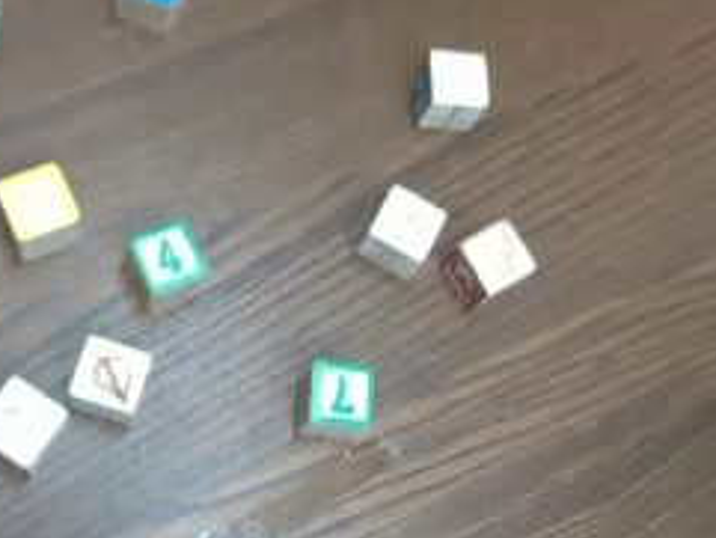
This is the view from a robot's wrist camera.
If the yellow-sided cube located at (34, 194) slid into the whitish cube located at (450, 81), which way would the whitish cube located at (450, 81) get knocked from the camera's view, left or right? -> right
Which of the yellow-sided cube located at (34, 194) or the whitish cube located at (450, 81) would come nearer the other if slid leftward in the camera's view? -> the whitish cube
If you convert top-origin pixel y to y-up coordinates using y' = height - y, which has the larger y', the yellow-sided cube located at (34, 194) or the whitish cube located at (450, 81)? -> the whitish cube
